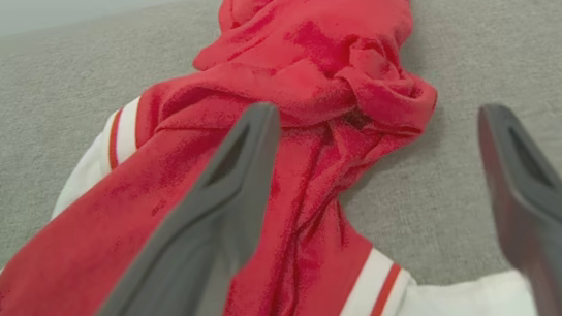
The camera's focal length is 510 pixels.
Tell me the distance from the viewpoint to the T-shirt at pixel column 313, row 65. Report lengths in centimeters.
23

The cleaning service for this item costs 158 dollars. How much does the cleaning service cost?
158 dollars

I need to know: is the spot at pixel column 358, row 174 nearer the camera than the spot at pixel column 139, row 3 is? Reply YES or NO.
YES.

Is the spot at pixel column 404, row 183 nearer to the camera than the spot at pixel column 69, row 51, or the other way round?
spot at pixel column 404, row 183

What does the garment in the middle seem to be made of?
Soft, plush fabric

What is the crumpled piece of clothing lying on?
A grey surface

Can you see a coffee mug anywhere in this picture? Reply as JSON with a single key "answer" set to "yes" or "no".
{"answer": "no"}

